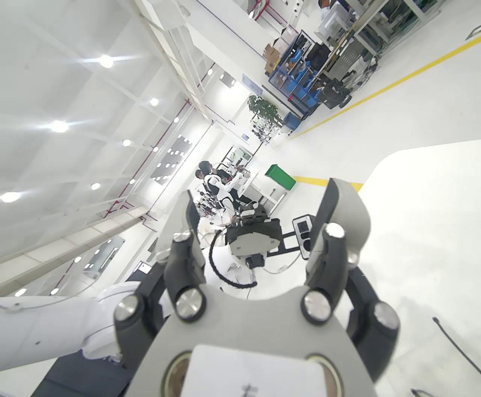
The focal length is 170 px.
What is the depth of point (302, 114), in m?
5.185
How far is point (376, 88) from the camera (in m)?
2.441
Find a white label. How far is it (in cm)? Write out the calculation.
Pixel: (218, 371)
Edge pixels: (187, 370), (322, 370)
Size in pixels = 322 − 187 = 135 px
True size ≈ 3.7 cm
Distance = focal length × true size ÷ size in pixels = 170 × 3.7 ÷ 135 = 4.7 cm
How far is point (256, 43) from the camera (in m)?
4.661
